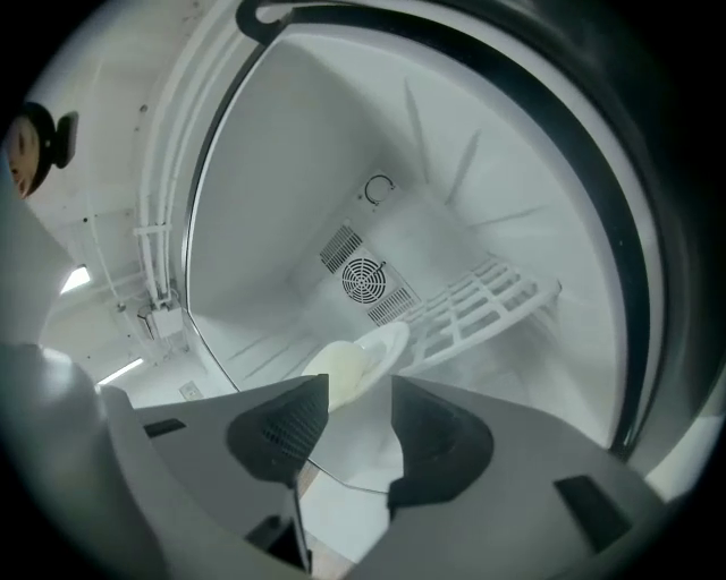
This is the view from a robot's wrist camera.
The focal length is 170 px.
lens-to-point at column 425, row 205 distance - 0.217 metres
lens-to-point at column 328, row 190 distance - 0.231 metres
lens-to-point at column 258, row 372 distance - 0.244 metres
